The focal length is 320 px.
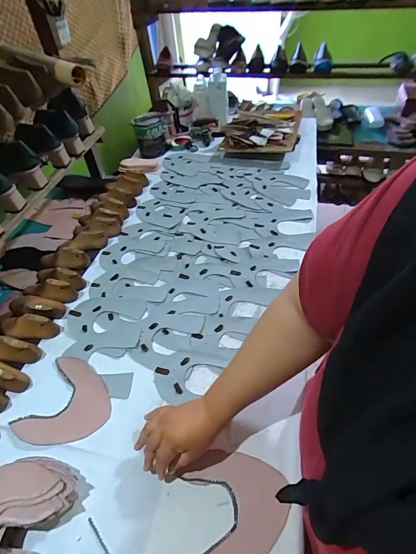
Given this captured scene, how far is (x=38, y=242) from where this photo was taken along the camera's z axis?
117.7 centimetres

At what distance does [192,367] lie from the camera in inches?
25.58

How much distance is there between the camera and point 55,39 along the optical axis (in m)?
1.015

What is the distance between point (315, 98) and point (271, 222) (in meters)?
1.132

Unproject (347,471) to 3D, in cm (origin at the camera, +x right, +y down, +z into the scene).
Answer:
(11.2, 15.6, 25.8)

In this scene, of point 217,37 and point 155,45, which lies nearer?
point 217,37

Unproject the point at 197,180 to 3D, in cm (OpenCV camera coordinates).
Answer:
(-3.5, -32.8, 109.7)

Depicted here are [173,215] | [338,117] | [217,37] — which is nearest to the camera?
[173,215]

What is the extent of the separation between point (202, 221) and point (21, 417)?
0.649 meters

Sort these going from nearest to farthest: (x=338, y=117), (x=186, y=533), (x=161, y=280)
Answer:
1. (x=186, y=533)
2. (x=161, y=280)
3. (x=338, y=117)

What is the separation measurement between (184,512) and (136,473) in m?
0.099

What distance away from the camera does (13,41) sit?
120.7 centimetres

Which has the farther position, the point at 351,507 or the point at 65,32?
the point at 65,32

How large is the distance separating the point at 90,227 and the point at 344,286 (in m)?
0.778

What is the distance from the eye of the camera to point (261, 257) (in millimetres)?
840

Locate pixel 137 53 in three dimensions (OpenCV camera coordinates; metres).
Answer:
(-0.446, -1.411, 2.032)

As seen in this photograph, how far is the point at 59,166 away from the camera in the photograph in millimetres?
1045

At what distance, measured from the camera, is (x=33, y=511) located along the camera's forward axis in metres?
0.474

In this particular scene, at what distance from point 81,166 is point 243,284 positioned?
38.45 inches

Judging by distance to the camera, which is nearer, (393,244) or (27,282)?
(393,244)

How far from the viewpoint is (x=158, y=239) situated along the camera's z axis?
3.027 feet

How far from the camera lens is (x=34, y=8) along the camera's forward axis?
97.4 centimetres

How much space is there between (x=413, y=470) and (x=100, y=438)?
20.43 inches
